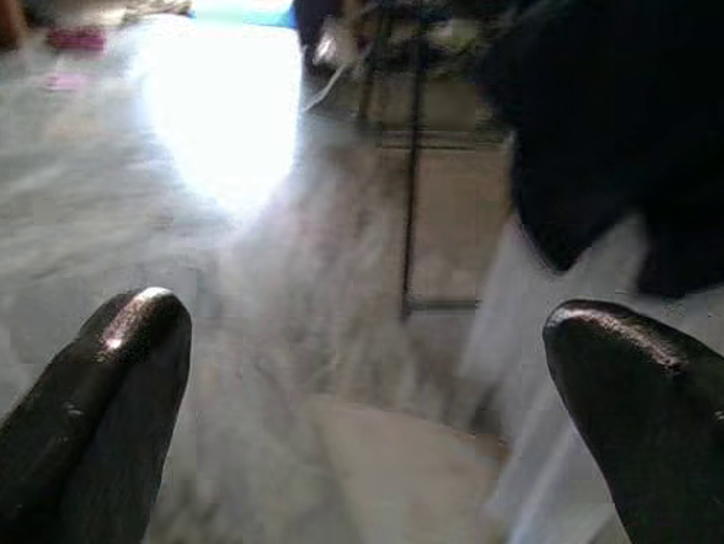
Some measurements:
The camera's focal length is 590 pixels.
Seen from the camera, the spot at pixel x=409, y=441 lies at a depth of 946 mm.
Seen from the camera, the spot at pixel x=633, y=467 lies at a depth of 83 mm.
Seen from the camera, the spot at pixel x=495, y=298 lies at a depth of 842 mm.
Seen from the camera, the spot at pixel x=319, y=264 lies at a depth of 1271 mm.
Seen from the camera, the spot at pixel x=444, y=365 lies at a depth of 1076 mm.
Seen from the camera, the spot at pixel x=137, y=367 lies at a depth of 75 mm.
